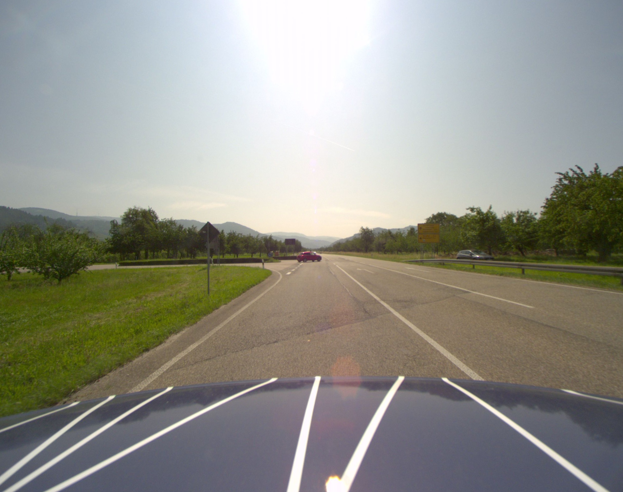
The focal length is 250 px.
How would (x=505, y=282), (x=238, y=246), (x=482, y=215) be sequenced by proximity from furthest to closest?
(x=238, y=246)
(x=482, y=215)
(x=505, y=282)

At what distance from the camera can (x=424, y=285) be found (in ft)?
36.1

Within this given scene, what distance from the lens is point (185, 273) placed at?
23.8m

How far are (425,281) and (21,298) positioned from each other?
60.3ft

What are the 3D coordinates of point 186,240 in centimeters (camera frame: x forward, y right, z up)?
(6103, -3037, 133)

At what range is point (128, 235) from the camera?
2378 inches

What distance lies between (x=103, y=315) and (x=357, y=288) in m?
9.25

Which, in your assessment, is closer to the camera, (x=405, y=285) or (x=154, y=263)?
(x=405, y=285)

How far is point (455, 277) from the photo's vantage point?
14.0 meters

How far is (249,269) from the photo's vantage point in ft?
71.7

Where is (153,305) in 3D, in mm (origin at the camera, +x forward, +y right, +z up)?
(9306, -5884, -2238)

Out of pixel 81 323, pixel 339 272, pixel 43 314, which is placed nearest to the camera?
pixel 81 323

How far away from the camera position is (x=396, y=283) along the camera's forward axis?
1181cm

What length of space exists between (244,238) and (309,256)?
46408 millimetres

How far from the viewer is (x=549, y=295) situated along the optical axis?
26.0ft

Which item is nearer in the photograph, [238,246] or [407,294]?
[407,294]

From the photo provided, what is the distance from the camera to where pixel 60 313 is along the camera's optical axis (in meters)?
8.40

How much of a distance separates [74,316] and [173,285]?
6771 mm

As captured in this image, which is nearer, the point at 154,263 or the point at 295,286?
the point at 295,286

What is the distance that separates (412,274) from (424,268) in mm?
5377

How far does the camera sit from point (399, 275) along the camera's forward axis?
1541cm

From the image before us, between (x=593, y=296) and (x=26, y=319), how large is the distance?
1788 centimetres

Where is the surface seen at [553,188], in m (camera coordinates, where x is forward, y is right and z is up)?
(22.83, 22.91, 5.39)
